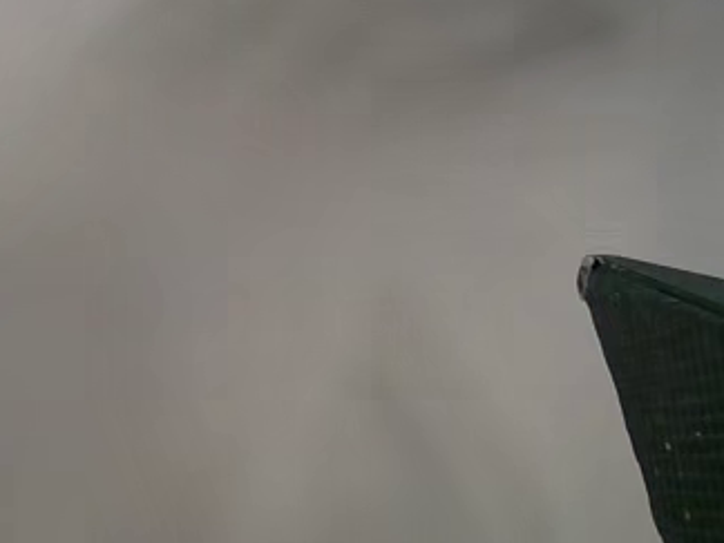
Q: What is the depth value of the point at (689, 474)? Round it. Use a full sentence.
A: The camera is separated from the point at (689, 474) by 0.09 m.
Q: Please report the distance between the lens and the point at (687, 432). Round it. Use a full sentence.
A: The camera is separated from the point at (687, 432) by 0.09 m.
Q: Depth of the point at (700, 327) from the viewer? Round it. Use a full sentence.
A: The point at (700, 327) has a depth from the camera of 0.08 m.
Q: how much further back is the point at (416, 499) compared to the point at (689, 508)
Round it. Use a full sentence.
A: The depth offset of the point at (416, 499) relative to the point at (689, 508) is 0.06 m.
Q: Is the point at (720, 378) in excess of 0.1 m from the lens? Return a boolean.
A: False
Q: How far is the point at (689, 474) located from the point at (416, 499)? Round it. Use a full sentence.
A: Between the point at (689, 474) and the point at (416, 499), the distance is 0.06 m.
